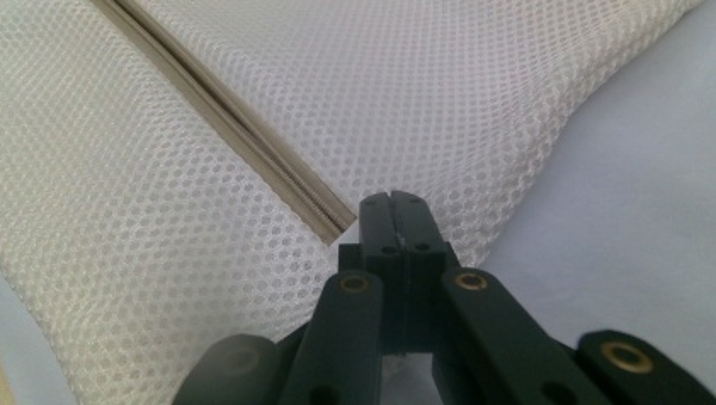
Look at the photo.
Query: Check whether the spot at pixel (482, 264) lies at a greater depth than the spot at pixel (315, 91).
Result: No.
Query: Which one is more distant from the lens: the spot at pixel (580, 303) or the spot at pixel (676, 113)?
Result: The spot at pixel (676, 113).
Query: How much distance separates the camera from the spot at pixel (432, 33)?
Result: Roughly 16.2 cm.
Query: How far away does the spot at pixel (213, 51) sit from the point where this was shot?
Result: Roughly 15.5 cm.
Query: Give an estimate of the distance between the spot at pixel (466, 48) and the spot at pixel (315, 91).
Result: Roughly 6.8 cm.
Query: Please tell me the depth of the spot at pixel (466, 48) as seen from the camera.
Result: Roughly 15.4 cm.
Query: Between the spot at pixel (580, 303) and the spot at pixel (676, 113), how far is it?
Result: Roughly 9.1 cm.
